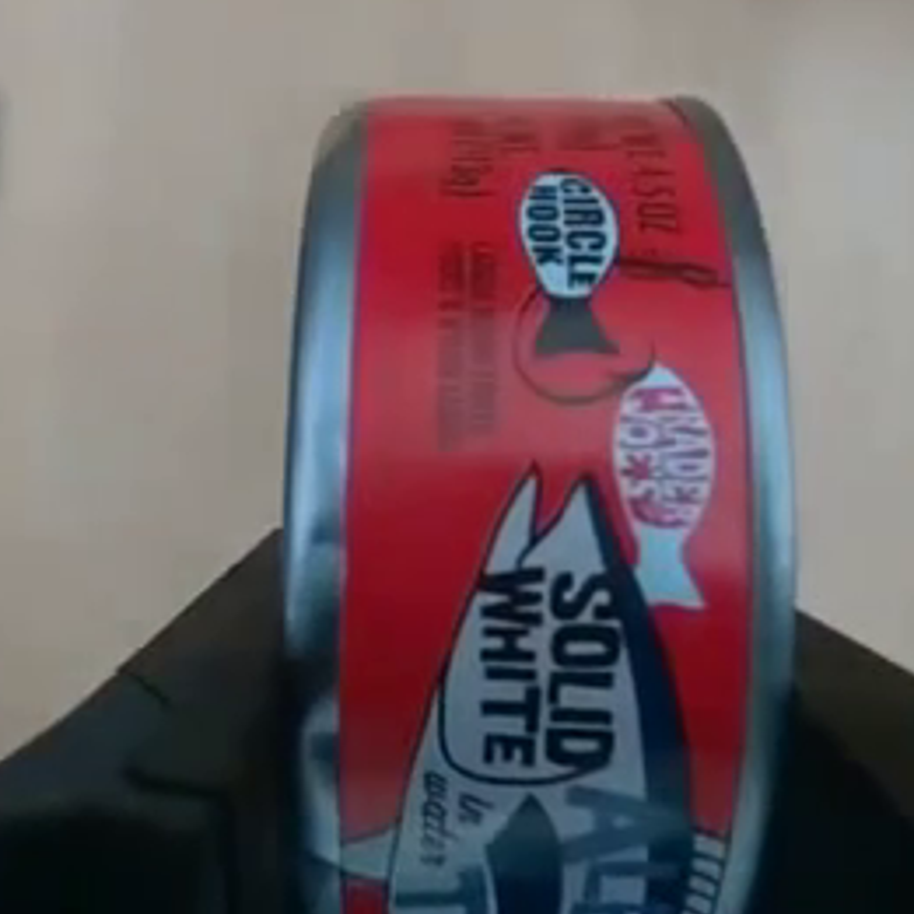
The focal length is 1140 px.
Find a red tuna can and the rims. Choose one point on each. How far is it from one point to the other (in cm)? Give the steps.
Red tuna can: at (541, 625), depth ≈ 7.3 cm
Rims: at (320, 593), depth ≈ 7.3 cm
Difference across the image ≈ 1.4 cm
Depth difference = 7.3 − 7.3 = 0.0 cm
Distance = √(difference across the image² + depth difference²) = √(1.4² + 0.0²) = 1.4 cm
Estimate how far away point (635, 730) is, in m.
0.073
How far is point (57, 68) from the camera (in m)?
0.237
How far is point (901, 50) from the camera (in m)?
0.220
